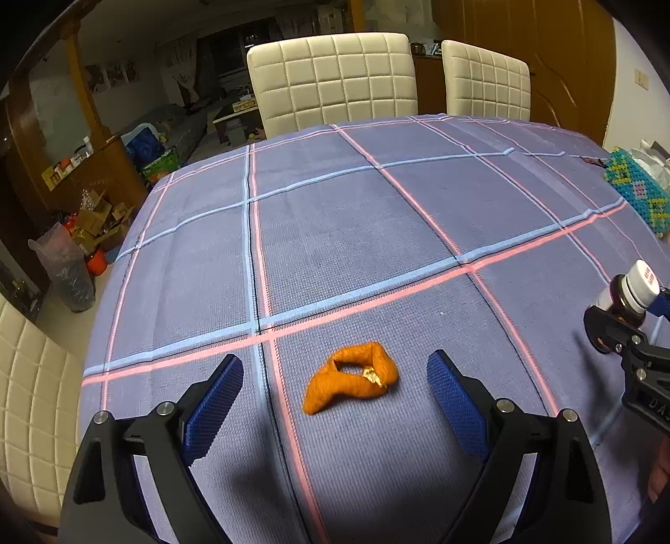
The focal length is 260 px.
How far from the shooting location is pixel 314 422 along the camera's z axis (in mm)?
123

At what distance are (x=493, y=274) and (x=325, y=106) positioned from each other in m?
0.540

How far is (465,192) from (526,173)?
14.6 cm

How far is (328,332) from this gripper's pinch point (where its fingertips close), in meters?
0.028

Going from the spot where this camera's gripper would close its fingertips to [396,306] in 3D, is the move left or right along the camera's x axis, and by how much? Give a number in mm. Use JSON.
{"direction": "right", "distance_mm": 40}

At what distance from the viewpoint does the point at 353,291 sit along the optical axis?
174 mm

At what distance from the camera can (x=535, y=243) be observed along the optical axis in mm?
184

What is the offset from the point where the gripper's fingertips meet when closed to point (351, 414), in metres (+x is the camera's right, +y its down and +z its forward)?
(0.009, 0.035, -0.006)

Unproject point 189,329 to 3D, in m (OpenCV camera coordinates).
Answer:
(-0.109, 0.034, 0.168)

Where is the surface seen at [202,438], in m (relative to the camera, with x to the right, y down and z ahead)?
(-0.046, 0.054, 0.069)

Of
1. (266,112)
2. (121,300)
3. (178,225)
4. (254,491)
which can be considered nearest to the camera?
(254,491)

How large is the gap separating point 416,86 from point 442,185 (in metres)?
0.512

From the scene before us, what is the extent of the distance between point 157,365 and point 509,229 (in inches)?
12.60

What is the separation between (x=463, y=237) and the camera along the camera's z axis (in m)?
0.196

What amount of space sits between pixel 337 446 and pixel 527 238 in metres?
0.232

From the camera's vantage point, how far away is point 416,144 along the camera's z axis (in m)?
0.322

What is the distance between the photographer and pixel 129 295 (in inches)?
7.89

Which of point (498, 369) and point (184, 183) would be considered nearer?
point (498, 369)

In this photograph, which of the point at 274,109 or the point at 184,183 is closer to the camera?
the point at 184,183

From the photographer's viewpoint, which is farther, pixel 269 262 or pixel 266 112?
pixel 266 112

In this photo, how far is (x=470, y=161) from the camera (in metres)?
0.283

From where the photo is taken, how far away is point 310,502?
0.095 metres

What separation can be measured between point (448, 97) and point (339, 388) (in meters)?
0.769

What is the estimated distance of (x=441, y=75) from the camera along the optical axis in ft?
1.637

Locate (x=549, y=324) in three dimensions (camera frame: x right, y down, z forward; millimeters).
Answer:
(154, 29, 136)

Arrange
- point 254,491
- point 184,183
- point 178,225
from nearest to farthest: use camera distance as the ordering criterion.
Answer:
1. point 254,491
2. point 178,225
3. point 184,183

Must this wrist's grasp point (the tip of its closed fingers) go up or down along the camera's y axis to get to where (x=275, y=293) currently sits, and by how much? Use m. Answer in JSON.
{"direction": "up", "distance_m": 0.028}
